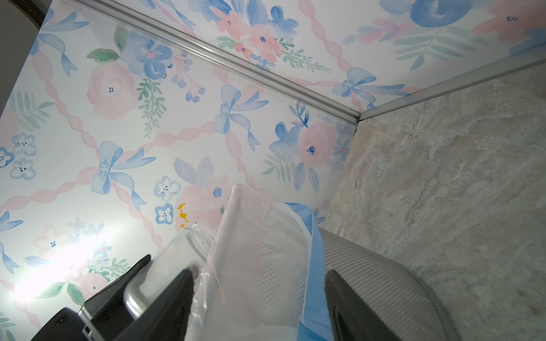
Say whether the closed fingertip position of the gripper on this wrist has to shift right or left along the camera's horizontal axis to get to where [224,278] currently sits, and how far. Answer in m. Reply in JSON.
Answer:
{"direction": "left", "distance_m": 0.029}

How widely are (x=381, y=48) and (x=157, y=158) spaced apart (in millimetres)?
597

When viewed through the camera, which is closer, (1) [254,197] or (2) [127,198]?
(1) [254,197]

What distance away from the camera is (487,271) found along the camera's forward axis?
8.17 inches

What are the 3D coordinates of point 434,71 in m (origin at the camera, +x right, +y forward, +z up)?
(0.314, 0.343, 0.167)

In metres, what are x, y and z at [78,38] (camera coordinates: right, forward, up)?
(-0.518, 0.541, 0.351)

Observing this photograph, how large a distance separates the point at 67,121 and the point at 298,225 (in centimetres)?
68.7

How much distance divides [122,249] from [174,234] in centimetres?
15.3

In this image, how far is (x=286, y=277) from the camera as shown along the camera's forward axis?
0.576ft

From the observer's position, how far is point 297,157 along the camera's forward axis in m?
0.626

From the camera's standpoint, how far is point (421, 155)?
33.0 cm

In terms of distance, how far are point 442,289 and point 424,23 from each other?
13.34 inches

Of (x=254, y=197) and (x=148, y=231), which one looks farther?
(x=148, y=231)

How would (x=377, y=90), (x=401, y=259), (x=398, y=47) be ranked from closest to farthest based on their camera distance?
(x=401, y=259) → (x=398, y=47) → (x=377, y=90)

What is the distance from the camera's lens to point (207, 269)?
0.493 feet

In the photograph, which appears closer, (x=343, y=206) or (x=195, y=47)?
(x=343, y=206)

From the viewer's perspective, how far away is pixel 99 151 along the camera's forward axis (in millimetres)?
546

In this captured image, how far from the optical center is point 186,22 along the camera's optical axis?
504mm

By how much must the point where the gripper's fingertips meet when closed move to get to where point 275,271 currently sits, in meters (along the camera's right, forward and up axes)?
(0.013, 0.080, -0.036)

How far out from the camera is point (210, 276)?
0.147 m

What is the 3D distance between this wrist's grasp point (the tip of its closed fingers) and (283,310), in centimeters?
9.0

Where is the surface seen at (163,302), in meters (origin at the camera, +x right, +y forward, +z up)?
(-0.037, 0.072, -0.046)

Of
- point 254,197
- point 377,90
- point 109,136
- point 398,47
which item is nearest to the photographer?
point 254,197

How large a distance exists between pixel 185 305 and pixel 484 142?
37.6cm

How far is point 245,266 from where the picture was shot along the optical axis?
0.539 feet

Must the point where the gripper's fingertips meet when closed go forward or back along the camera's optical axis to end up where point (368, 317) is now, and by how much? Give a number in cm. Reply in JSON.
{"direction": "back", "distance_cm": 3.2}

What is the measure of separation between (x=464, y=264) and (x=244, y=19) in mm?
528
